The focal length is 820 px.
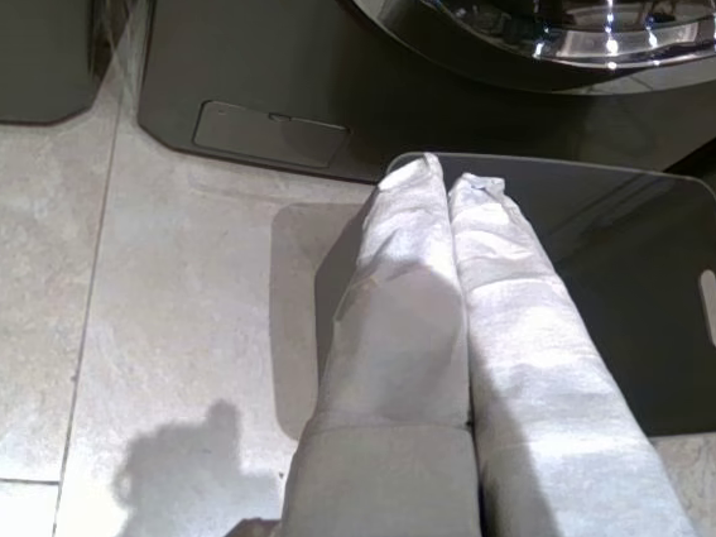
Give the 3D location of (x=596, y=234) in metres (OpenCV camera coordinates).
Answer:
(0.286, -0.042, 0.980)

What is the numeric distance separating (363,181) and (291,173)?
0.305ft

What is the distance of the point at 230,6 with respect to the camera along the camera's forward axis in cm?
70.8

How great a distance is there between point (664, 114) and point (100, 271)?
65.8 cm

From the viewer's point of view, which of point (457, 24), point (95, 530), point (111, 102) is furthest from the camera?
point (111, 102)

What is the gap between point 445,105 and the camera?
866mm

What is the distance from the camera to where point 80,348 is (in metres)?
0.900

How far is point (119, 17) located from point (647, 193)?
660mm

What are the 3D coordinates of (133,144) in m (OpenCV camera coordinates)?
(-0.272, -0.152, 0.995)

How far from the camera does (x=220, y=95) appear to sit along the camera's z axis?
2.787 ft

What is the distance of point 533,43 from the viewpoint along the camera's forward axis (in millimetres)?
725

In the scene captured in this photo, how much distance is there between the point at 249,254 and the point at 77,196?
8.24 inches

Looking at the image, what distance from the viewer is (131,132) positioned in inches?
39.35

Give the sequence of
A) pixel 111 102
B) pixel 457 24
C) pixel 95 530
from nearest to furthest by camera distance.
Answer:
1. pixel 457 24
2. pixel 95 530
3. pixel 111 102

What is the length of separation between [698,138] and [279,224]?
0.520m

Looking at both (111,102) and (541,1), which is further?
(111,102)

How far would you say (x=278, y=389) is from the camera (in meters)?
0.953

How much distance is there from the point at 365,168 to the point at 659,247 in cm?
35.8

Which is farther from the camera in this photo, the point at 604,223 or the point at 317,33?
the point at 604,223

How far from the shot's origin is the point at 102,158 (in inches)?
38.52

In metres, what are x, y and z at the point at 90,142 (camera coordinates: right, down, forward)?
(-0.319, -0.152, 0.979)

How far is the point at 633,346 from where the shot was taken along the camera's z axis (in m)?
0.971
